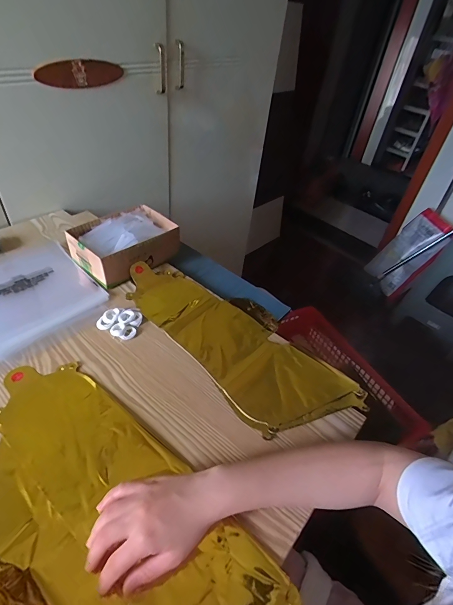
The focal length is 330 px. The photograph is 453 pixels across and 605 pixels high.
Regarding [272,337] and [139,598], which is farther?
[272,337]

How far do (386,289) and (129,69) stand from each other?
202.5cm

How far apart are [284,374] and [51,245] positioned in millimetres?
550

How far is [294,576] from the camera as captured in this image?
1.585ft

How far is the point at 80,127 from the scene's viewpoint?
789 millimetres

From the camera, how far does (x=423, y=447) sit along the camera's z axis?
796 millimetres

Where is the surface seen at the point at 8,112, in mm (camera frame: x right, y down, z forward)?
(-433, -376, 664)

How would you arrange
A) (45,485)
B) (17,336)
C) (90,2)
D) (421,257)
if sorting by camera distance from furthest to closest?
(421,257) > (90,2) > (17,336) > (45,485)

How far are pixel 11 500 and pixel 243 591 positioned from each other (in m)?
0.267

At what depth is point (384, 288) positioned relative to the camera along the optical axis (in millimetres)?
2243

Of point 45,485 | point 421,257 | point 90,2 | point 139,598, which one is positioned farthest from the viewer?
point 421,257

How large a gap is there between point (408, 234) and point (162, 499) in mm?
2376

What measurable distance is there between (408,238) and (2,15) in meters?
2.277

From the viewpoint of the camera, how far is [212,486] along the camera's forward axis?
351mm

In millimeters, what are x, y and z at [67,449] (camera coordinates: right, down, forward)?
(-198, 183, 417)

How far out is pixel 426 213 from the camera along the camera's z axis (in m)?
2.274

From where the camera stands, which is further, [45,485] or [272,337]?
[272,337]

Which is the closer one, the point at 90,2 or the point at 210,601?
the point at 210,601

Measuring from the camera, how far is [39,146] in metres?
0.742

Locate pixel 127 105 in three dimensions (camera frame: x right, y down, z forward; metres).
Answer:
(-0.251, -0.498, 0.846)

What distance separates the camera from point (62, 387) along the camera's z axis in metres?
0.476

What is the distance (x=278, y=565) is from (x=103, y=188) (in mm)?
894

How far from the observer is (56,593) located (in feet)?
1.043
